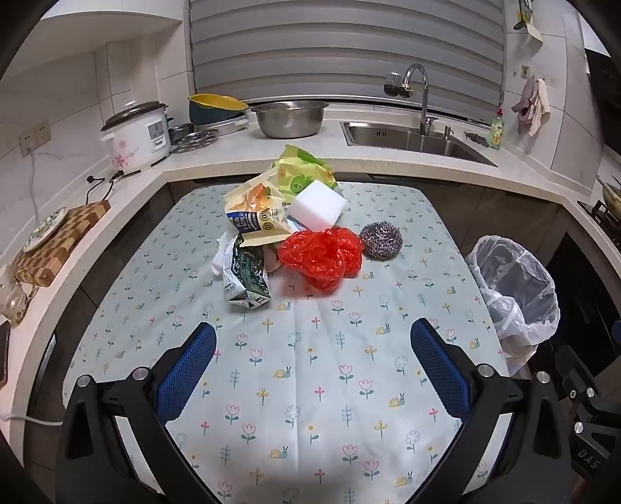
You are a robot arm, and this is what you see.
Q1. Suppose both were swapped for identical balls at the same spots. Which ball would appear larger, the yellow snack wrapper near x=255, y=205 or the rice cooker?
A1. the yellow snack wrapper

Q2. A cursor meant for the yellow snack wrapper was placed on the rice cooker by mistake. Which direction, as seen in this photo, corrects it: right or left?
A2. right

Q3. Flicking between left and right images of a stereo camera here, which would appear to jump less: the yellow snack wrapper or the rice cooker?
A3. the rice cooker

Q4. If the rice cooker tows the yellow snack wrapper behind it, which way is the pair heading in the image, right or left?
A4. left

